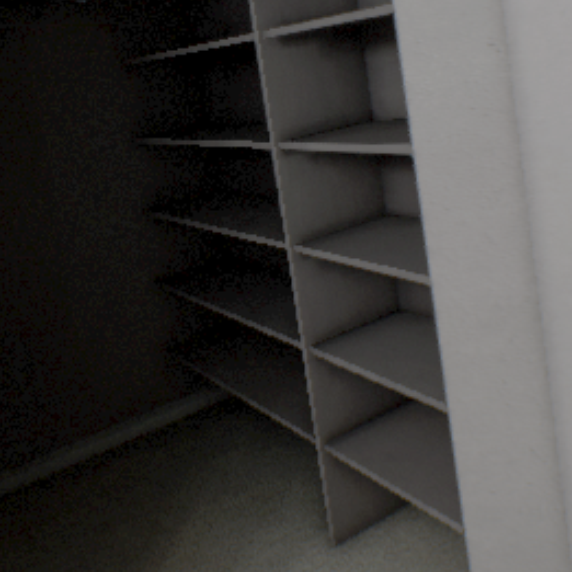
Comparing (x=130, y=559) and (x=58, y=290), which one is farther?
(x=58, y=290)

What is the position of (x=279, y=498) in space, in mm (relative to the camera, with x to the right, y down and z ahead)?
(-52, 658, 2558)

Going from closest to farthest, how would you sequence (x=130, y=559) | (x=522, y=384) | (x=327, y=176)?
(x=522, y=384) < (x=327, y=176) < (x=130, y=559)

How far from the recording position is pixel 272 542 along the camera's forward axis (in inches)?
93.0

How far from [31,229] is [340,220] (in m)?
1.19

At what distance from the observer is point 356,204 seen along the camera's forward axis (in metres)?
2.16

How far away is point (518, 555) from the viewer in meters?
1.05

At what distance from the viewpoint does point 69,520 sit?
253 centimetres

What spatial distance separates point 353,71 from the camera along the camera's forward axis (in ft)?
6.77

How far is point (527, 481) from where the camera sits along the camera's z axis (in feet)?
3.32

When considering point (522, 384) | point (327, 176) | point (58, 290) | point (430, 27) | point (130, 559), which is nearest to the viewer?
point (430, 27)

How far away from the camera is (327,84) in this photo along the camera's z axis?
6.60 ft

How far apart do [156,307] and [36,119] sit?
0.93 metres

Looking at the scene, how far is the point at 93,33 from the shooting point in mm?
2525

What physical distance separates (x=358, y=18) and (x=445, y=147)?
2.66 ft

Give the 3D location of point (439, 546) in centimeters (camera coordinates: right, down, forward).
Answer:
(40, 69, 230)

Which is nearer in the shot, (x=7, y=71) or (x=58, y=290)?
(x=7, y=71)

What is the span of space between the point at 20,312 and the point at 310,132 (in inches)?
52.3

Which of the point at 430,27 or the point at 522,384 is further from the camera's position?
the point at 522,384

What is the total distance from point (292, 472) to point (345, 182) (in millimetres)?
1104

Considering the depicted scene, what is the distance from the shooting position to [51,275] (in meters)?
2.63

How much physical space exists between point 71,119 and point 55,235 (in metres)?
0.45

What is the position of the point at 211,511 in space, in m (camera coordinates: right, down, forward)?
(-0.27, 0.70, 2.52)
